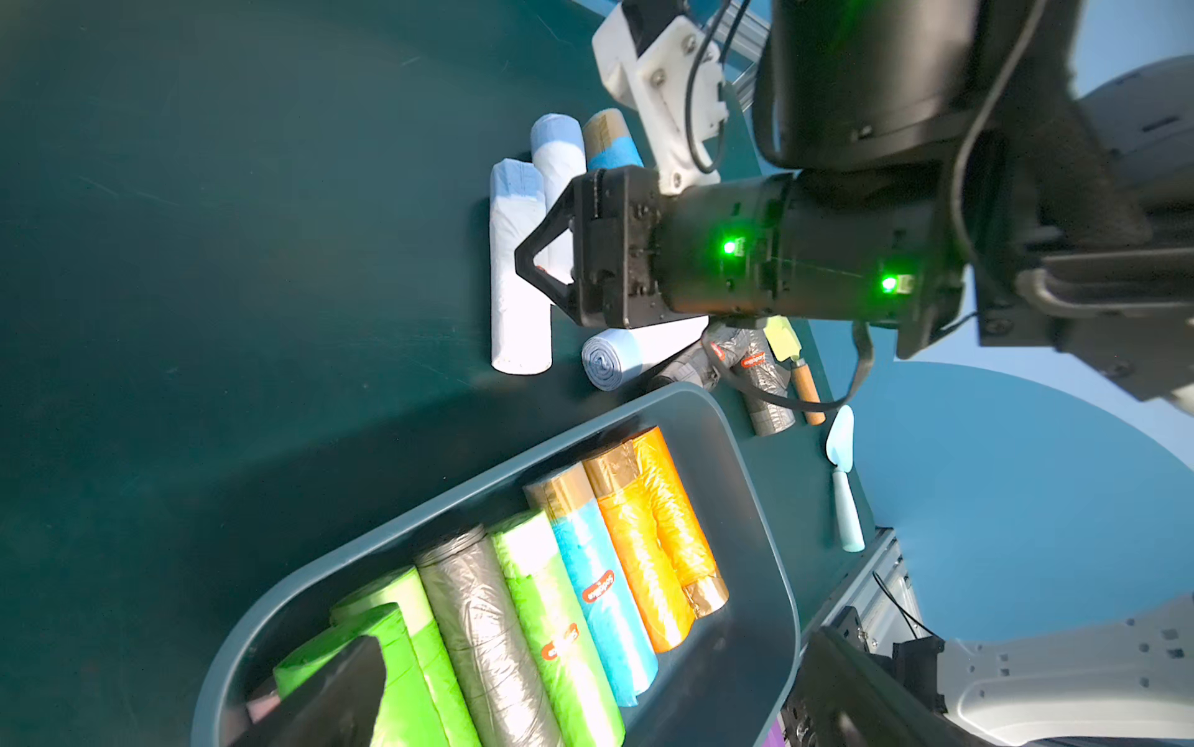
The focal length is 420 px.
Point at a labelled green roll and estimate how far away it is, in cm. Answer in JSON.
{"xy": [400, 587], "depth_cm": 21.1}
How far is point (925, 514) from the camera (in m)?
0.650
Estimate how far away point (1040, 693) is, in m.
0.312
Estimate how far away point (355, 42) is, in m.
0.300
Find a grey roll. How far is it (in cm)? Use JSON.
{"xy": [470, 600], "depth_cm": 22.2}
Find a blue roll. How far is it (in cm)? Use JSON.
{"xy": [561, 493], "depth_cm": 27.3}
